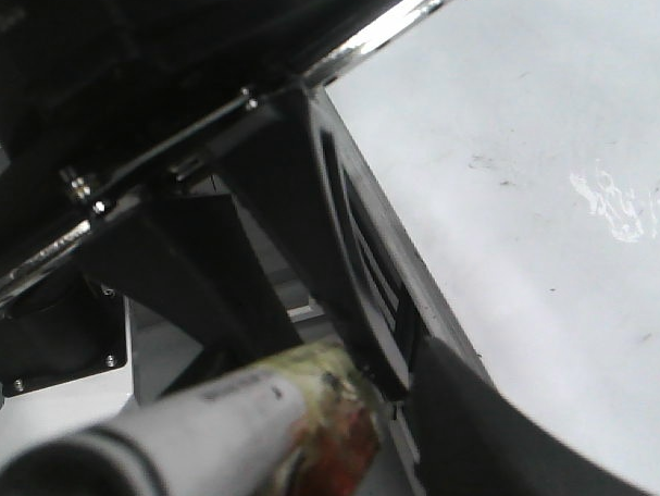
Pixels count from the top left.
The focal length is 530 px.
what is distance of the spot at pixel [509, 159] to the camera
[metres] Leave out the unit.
0.328

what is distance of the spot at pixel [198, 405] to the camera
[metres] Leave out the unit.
0.074

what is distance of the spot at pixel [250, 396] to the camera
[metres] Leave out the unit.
0.082

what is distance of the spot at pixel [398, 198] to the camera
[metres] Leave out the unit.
0.393

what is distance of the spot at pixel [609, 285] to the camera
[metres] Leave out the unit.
0.264

